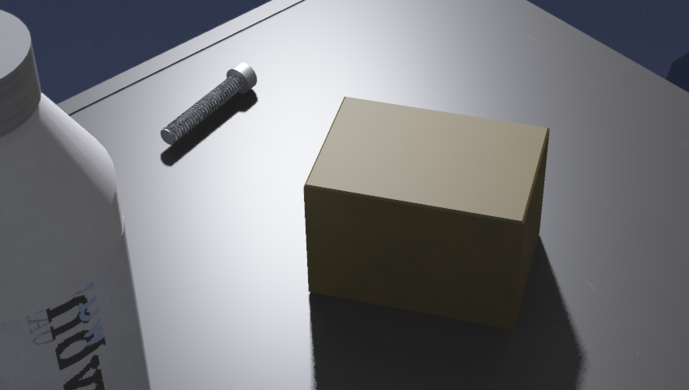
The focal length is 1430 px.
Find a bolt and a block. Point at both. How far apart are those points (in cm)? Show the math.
Bolt: at (210, 101), depth ≈ 45.8 cm
Block: at (426, 210), depth ≈ 36.9 cm
Gap in the image plane ≈ 7.2 cm
Depth gap = 45.8 - 36.9 = 8.9 cm
Straight-line distance = sqrt(gap in the image plane^2 + depth gap^2) = sqrt(7.2^2 + 8.9^2) = 11.4 cm
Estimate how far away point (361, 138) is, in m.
0.390
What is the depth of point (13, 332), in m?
0.297
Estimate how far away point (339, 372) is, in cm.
38.0
